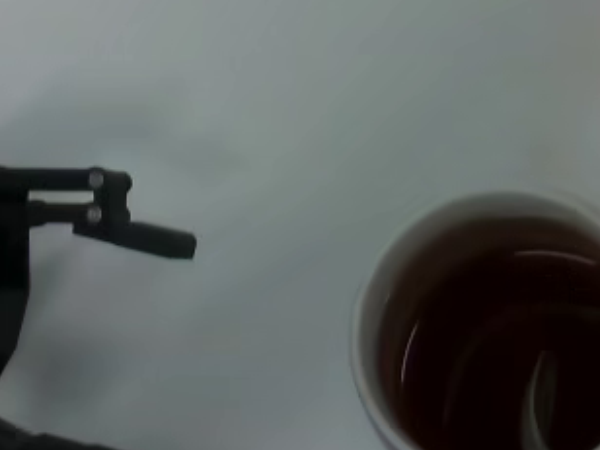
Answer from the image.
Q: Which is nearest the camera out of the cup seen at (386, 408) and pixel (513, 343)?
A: It's the cup seen at (386, 408).
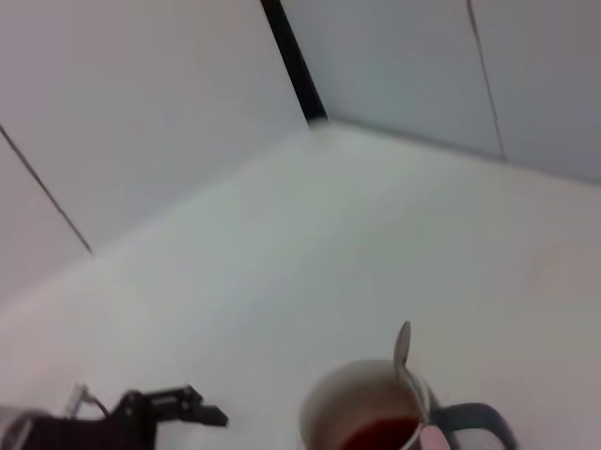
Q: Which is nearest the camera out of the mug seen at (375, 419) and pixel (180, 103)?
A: It's the mug seen at (375, 419).
